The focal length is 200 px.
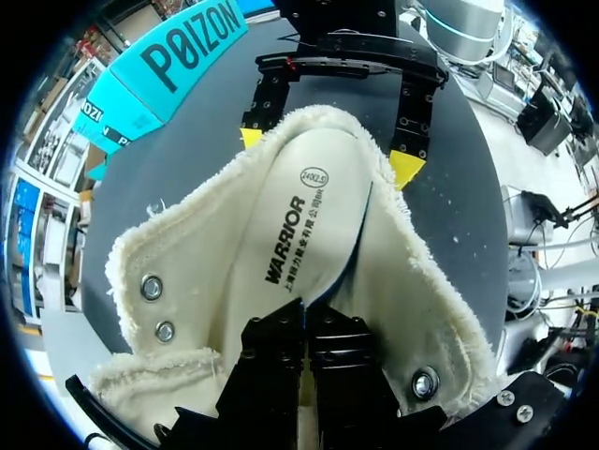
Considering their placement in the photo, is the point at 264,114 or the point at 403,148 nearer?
the point at 403,148

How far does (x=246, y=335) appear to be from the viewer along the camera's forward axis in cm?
7.1

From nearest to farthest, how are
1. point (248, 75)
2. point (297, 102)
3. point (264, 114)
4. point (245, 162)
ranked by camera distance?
point (245, 162) < point (264, 114) < point (297, 102) < point (248, 75)

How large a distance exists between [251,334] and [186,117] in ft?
0.934

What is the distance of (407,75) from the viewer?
0.083m

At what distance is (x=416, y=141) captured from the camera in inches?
3.59

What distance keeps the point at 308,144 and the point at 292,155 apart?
1.1 cm

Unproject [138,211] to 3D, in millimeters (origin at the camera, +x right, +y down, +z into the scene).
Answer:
(-211, -24, 185)

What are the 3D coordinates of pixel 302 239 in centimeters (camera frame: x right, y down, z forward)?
(-0.1, 0.5, 10.2)

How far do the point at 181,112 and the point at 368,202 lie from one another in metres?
0.303

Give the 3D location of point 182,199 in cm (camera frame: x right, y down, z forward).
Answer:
(-12.1, -3.0, 16.8)

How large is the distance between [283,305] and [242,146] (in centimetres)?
14.2

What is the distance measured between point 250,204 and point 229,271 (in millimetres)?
36

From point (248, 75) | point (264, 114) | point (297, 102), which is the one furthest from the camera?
point (248, 75)

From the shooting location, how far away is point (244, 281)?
0.099 meters

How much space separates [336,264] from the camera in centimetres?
9.9

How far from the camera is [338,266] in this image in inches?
3.88

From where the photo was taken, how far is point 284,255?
0.102 metres

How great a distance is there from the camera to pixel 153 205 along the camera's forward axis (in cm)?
17.9

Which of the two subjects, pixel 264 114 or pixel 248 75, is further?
pixel 248 75

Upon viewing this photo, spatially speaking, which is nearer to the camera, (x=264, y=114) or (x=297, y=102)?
(x=264, y=114)

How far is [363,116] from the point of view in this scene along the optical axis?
0.149 m

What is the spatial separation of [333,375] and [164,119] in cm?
34.9
